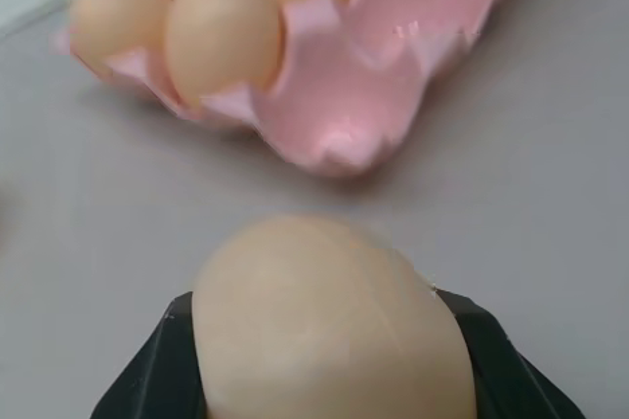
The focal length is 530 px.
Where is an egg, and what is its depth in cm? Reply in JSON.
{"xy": [333, 357], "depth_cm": 6.4}
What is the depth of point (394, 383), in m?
0.06
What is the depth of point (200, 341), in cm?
7.2
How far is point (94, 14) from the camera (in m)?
0.18
